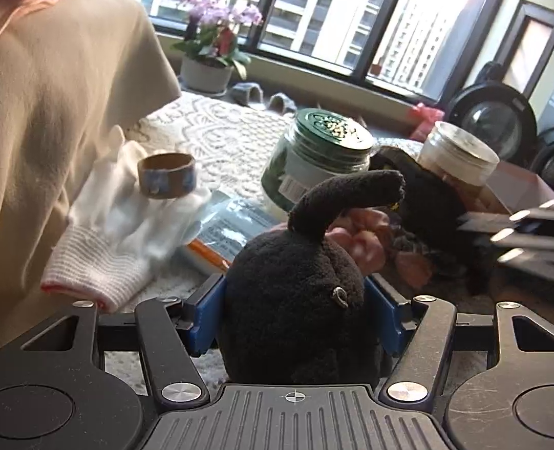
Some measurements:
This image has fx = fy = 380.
Prompt: What's the straight distance from the green-lidded jar @ <318, 158> over to the pale lid @ <462, 158>?
Response: 14.5 centimeters

Prompt: Length of the straight line joining the black plush toy @ <298, 306> and the tape roll @ <166, 176>?
Response: 18.0 centimeters

Prompt: How far from the camera would you say the white knit glove @ <113, 245> is?
Response: 22.1 centimeters

Prompt: What's the camera depth reading for pixel <2, 260>?
Response: 16.0 centimeters

Prompt: Measured from the camera, is the tape roll @ <166, 176> farther than the pale lid @ <462, 158>? Yes or no?
Response: no

Prompt: Give me the depth of pixel <179, 199>.
Response: 26.9 centimeters

Prompt: Is the camera closer to the green-lidded jar @ <318, 158> than to the black plush toy @ <298, 306>? Yes or no?
Response: no

